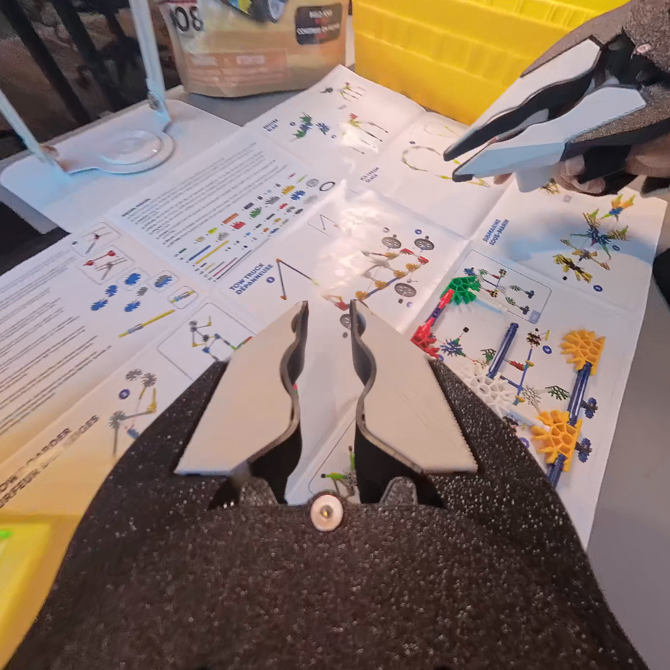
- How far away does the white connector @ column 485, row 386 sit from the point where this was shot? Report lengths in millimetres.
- approximately 189mm
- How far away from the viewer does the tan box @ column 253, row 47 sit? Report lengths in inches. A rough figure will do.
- approximately 14in
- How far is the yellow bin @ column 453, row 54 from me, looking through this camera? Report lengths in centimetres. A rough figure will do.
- approximately 33cm
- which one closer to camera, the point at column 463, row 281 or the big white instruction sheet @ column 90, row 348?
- the big white instruction sheet @ column 90, row 348
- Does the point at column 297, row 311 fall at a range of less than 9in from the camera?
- yes
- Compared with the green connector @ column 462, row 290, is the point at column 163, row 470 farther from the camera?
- no
